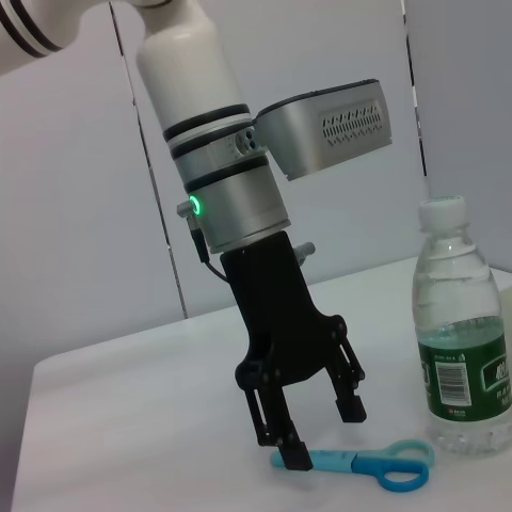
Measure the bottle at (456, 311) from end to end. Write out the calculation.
Real size: about 18.1 cm
Edges: (442, 197), (475, 454)
Size in pixels = sqrt((475 - 442)^2 + (454 - 197)^2) = 259 px
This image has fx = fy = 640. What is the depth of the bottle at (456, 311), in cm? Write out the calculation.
Depth = focal length * real size / size in pixels = 640 * 18.1 / 259 = 44.7 cm
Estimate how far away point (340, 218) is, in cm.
96.8
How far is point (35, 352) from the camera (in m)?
0.870
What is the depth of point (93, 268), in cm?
87.7
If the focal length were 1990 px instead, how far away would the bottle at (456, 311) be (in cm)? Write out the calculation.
Depth = focal length * real size / size in pixels = 1990 * 18.1 / 259 = 139.1 cm
